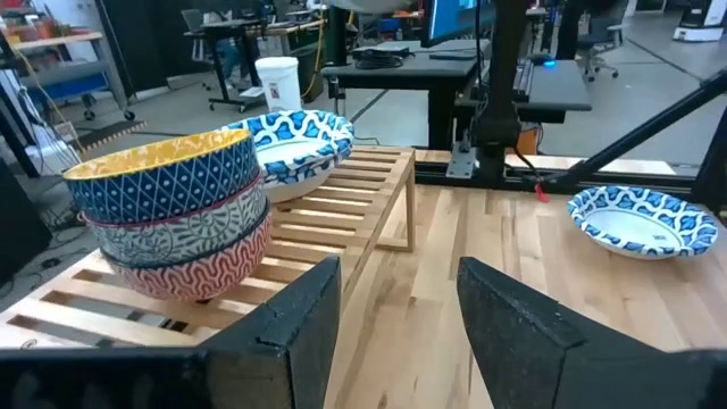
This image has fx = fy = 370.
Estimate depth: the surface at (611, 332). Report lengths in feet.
0.2 feet.
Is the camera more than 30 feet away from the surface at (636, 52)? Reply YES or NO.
NO.
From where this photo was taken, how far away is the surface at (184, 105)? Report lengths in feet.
15.5 feet.
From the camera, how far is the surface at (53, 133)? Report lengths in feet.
9.8 feet.
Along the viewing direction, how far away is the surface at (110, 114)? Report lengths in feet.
14.6 feet.
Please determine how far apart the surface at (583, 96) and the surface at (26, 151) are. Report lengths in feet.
12.4 feet.
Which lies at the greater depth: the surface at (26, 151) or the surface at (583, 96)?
The surface at (26, 151).
